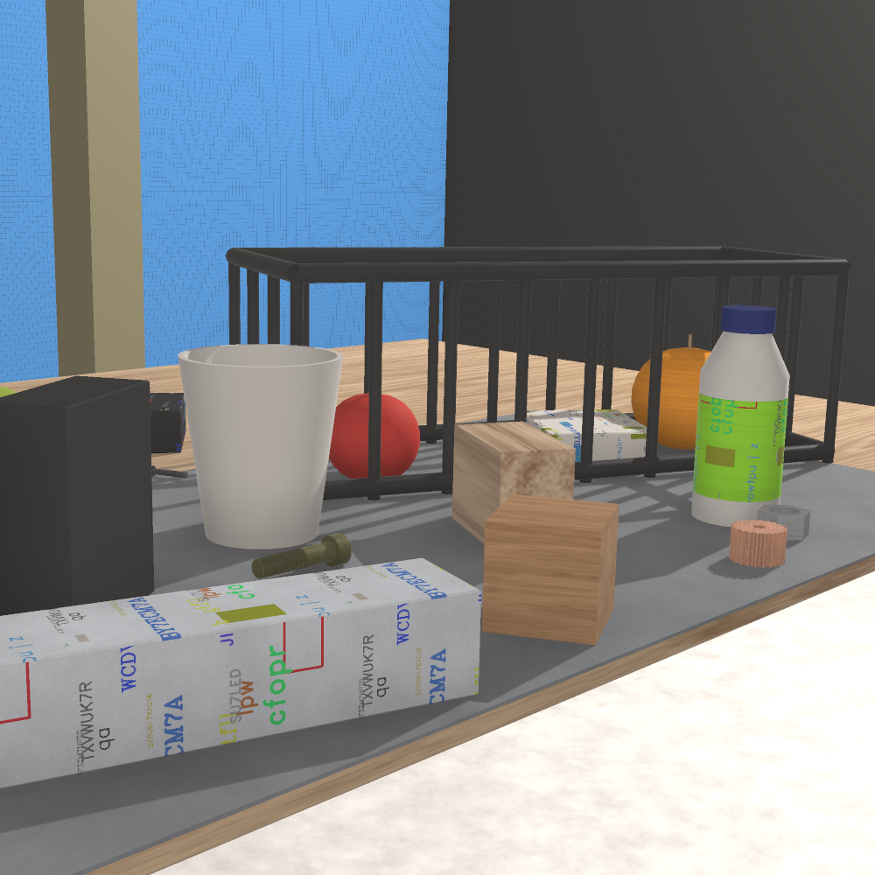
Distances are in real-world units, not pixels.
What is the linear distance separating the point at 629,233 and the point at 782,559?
317.6 centimetres

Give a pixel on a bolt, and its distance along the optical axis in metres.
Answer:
(168, 472), 0.828 metres

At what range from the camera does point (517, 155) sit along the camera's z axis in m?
3.995

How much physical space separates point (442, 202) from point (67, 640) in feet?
12.690

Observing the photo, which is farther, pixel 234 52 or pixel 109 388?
pixel 234 52

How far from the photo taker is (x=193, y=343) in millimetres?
3565

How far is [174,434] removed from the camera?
0.906m

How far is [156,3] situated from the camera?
10.884 ft

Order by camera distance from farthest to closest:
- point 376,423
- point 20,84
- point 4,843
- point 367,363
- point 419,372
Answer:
point 20,84 → point 419,372 → point 367,363 → point 376,423 → point 4,843

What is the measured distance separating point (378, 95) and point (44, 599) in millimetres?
3561

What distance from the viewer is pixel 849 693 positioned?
97.90 inches

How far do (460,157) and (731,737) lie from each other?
237.3cm

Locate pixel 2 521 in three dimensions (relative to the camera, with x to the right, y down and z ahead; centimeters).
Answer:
(-17.7, 3.4, 53.7)

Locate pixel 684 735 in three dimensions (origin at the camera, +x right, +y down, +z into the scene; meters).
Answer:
(0.428, 0.516, 2.285)

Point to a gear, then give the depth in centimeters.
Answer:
[758,543], 66.7 centimeters

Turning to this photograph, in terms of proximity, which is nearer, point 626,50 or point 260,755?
point 260,755

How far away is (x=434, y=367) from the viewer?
0.940 meters

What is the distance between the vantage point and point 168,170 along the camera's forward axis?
3.421 m

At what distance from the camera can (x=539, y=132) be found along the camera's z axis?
12.887ft
